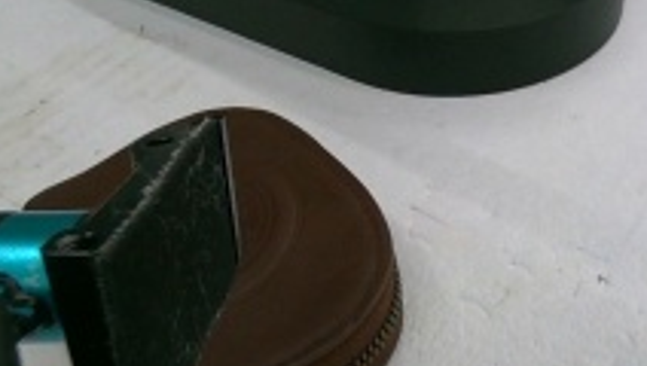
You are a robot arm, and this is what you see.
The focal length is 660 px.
What distance separates the spot at pixel (50, 111) from the camera?
(1) 0.426 m
(2) 0.192 m
(3) 0.286 m
(4) 0.129 m
Answer: (3)
Out of the spot at pixel (563, 83) and the spot at pixel (505, 190), which one is the farther away?
(1) the spot at pixel (505, 190)
(2) the spot at pixel (563, 83)
Answer: (2)
The spot at pixel (352, 245) and the spot at pixel (404, 10): distance?
(1) 0.035 m
(2) 0.075 m
(3) 0.163 m
(4) 0.016 m
Answer: (3)
Which one's nearer, the spot at pixel (456, 178) or the spot at pixel (352, 245)?
(1) the spot at pixel (456, 178)
(2) the spot at pixel (352, 245)
Answer: (2)
